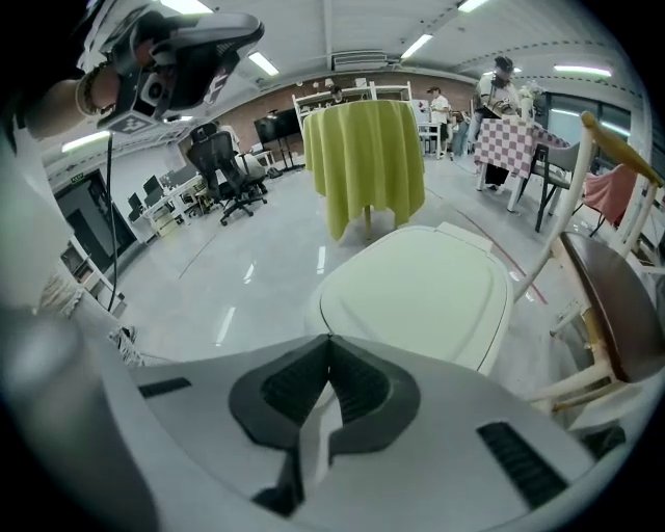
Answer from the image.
- camera depth of the glossy grey floor located at column 230, row 280: 937mm
- closer one (the surface at column 215, row 278, the surface at column 408, row 136): the surface at column 408, row 136
